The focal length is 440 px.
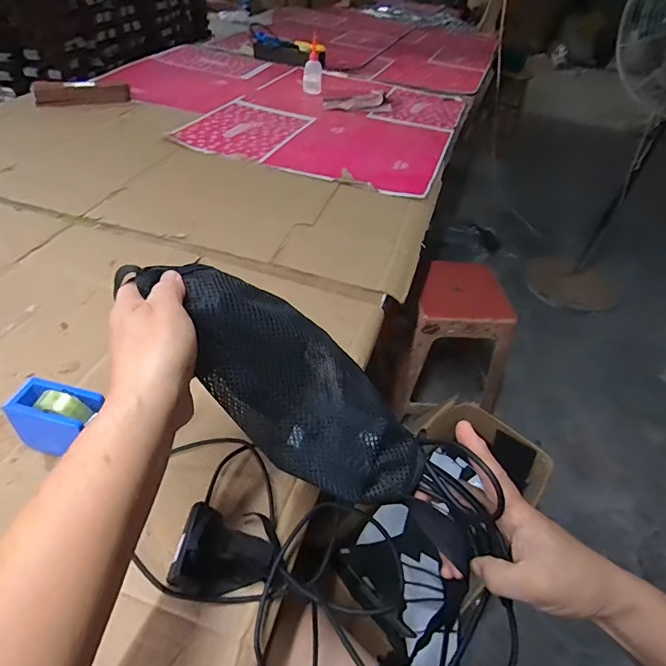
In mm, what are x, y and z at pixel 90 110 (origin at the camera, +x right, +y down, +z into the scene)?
(-685, -627, 1229)

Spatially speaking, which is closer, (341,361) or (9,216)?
(341,361)

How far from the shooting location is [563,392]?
143.8 centimetres

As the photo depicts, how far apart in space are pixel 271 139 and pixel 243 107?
10.75 inches

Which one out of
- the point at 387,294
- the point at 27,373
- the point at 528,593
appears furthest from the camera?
the point at 387,294

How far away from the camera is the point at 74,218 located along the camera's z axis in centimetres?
82.9

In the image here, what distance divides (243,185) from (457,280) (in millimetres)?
627

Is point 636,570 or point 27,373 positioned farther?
point 636,570

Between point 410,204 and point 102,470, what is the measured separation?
0.867m

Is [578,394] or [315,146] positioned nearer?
[315,146]

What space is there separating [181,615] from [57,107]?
1391mm

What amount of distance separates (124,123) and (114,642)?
1.203m

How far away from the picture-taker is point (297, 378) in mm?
360

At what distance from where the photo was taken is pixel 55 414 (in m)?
0.438

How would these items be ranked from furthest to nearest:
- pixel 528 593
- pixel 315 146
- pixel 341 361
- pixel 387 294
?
pixel 315 146 → pixel 387 294 → pixel 341 361 → pixel 528 593

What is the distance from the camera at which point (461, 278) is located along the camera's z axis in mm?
1210

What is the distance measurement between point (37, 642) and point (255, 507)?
0.302m

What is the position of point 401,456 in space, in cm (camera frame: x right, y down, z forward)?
(5.7, 10.2, 36.0)

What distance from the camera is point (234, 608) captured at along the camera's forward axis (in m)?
0.396

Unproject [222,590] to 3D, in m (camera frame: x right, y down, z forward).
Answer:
(-0.101, 0.235, 0.397)

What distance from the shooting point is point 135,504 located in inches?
9.07

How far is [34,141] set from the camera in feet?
3.543

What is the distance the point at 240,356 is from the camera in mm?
343
